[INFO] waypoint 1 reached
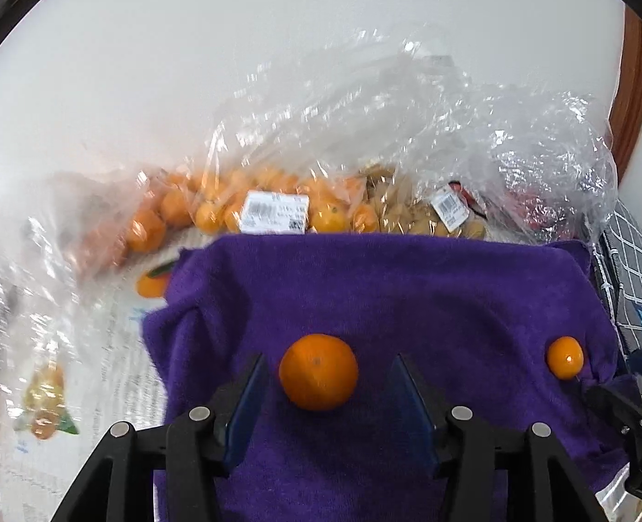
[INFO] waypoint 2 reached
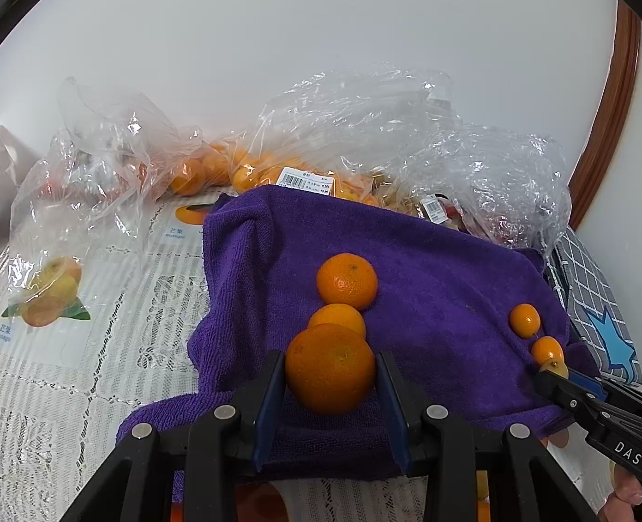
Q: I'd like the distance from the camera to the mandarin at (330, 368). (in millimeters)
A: 101 mm.
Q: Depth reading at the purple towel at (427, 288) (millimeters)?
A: 241 mm.
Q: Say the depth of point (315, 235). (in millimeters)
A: 250 mm.
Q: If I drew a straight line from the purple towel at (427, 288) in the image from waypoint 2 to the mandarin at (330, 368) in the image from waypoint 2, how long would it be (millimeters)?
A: 168 mm.
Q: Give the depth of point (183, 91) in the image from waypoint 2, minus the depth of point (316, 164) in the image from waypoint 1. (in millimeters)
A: 43 mm.
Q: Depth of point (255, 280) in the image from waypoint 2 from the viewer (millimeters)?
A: 177 mm.
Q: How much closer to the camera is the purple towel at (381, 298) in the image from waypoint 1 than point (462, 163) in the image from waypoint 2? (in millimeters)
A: 138 mm.
